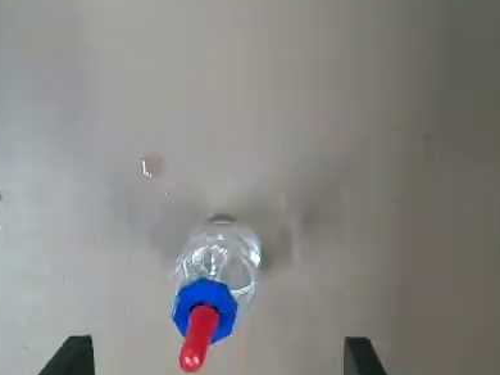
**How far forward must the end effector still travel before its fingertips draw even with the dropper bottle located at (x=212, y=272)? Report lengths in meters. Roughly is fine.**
About 0.13 meters along the axis.

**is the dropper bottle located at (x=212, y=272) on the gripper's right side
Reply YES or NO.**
NO

